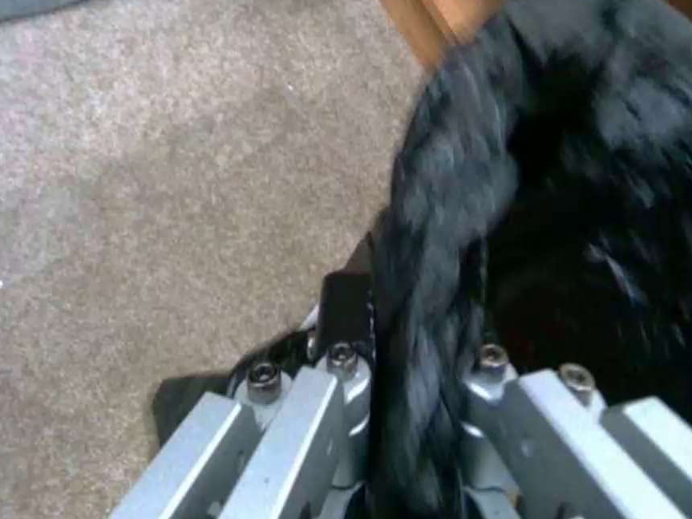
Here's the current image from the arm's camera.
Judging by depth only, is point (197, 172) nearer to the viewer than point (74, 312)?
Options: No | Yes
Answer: No
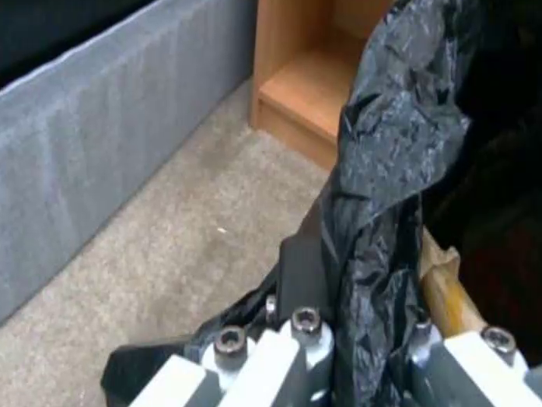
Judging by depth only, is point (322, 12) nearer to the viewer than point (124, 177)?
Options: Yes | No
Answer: No
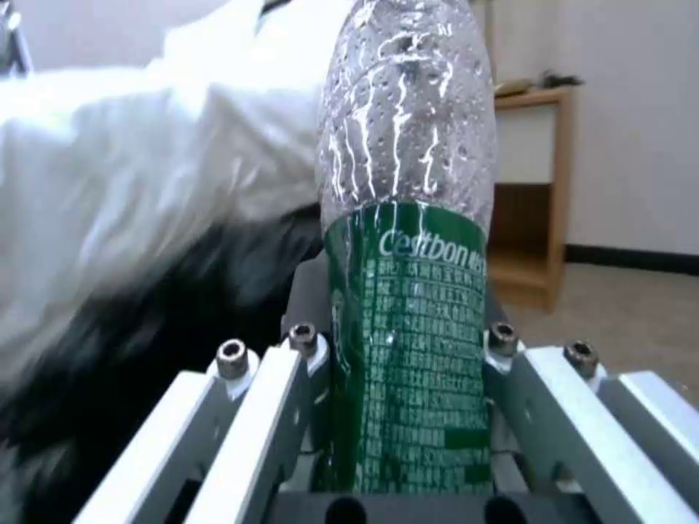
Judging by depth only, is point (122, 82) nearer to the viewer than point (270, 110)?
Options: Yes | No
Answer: Yes
